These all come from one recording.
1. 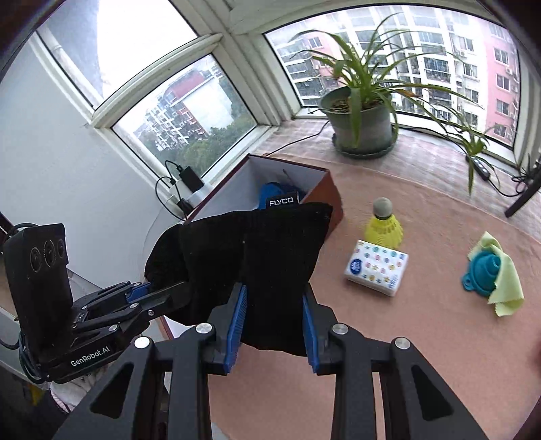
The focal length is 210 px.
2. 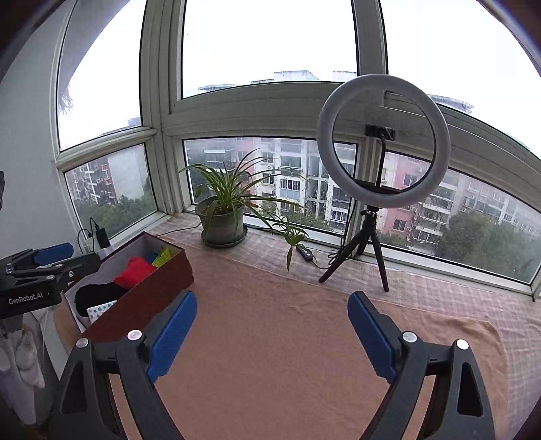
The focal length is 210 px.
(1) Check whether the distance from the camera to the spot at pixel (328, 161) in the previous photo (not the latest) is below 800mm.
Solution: Yes.
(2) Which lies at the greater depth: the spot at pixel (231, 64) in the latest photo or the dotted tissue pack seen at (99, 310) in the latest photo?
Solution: The spot at pixel (231, 64) in the latest photo.
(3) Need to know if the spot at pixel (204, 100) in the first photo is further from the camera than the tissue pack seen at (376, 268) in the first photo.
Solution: Yes.
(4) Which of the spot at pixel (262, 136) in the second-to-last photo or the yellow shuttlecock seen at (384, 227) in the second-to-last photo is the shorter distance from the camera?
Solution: The yellow shuttlecock seen at (384, 227) in the second-to-last photo.
